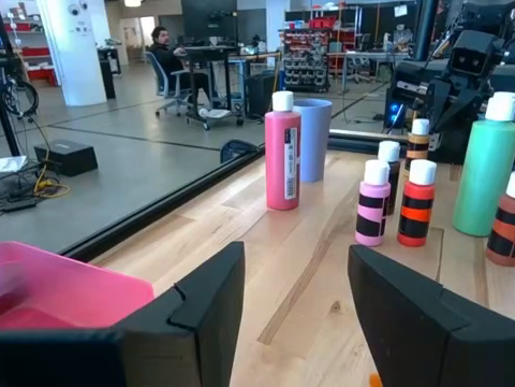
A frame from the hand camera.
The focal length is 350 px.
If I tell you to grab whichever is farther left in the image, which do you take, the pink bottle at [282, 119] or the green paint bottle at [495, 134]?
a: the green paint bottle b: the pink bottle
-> b
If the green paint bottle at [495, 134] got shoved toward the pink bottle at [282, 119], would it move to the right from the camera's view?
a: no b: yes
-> a
